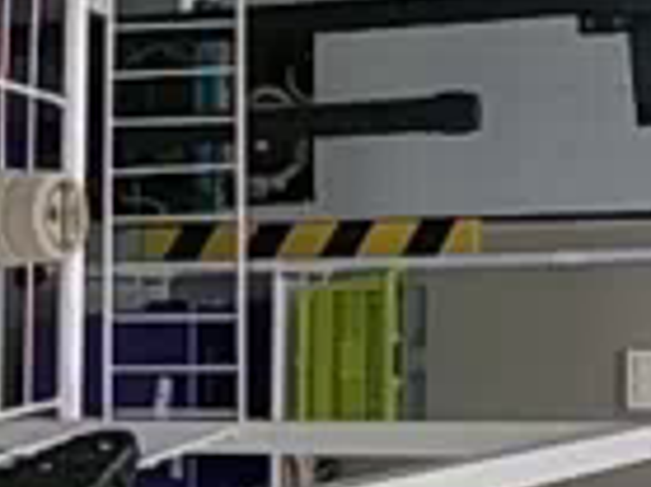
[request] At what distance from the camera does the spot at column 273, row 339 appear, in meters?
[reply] 1.929 m
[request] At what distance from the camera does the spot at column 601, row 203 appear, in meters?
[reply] 2.104 m
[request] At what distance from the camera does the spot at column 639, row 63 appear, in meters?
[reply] 1.435 m
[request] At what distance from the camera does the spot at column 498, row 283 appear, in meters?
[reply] 2.154 m
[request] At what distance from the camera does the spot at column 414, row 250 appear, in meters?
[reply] 2.195 m
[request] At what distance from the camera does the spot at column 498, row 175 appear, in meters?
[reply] 2.187 m
